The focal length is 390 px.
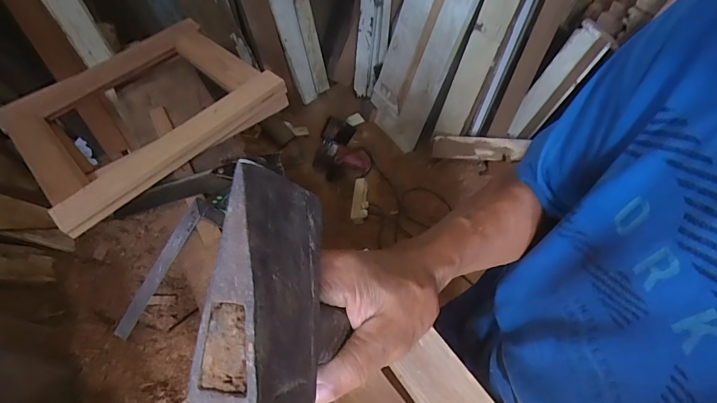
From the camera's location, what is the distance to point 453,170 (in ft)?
5.651

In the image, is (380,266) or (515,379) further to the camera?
(515,379)

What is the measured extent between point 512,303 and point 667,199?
0.215m

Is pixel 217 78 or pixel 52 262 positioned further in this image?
pixel 52 262

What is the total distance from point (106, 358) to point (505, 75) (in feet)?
5.798

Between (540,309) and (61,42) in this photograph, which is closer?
(540,309)

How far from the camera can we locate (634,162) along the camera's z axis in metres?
0.249

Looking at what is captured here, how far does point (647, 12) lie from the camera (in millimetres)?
1341

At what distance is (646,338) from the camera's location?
25.4 cm

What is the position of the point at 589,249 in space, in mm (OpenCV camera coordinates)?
(176, 36, 298)

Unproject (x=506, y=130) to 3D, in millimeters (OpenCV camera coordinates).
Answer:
(663, -317, 1747)

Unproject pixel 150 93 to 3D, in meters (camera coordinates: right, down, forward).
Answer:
(-0.479, -0.250, 0.902)

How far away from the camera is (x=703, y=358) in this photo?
21.6cm

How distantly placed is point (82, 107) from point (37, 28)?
279 millimetres

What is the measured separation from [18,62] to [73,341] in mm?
893

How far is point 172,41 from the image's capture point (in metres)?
0.906

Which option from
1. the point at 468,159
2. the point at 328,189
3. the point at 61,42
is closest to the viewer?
the point at 61,42

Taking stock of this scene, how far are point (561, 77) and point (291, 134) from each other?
3.833ft

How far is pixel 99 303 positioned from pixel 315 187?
2.623ft

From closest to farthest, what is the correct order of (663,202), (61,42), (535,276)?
(663,202) → (535,276) → (61,42)

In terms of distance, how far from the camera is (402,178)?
1.629m

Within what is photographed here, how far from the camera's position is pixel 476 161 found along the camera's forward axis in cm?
173.4

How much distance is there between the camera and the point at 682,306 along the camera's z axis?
226 millimetres
